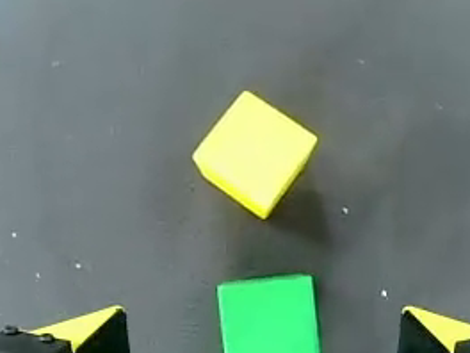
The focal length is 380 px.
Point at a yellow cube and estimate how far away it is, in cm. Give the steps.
Pixel: (255, 150)
Edge pixels: (215, 123), (292, 181)
Size in pixels = sqrt((292 - 215)^2 + (181 - 123)^2) = 96 px
Actual size ≈ 3.1 cm
Depth = focal length * actual size / size in pixels = 380 * 3.1 / 96 = 12.3 cm
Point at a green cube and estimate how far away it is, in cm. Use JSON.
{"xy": [271, 337], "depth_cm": 10.8}
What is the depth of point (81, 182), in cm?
14.6
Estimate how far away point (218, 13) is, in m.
0.165
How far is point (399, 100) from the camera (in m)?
0.159
